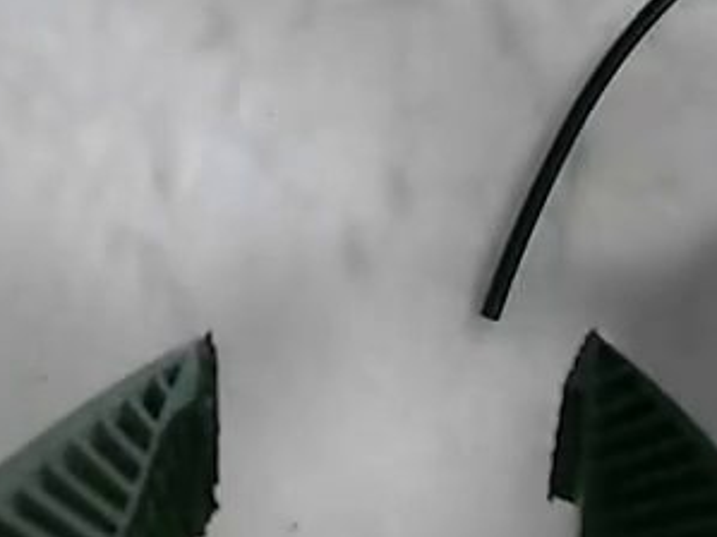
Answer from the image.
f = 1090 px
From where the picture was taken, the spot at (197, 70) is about 7.4 inches away.
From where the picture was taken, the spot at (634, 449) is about 4.3 inches away.
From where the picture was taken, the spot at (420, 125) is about 7.2 inches away.
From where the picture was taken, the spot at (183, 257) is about 7.0 inches away.
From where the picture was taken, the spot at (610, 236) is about 7.0 inches away.
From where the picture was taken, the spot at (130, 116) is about 7.3 inches away.
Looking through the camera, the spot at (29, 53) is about 7.4 inches away.
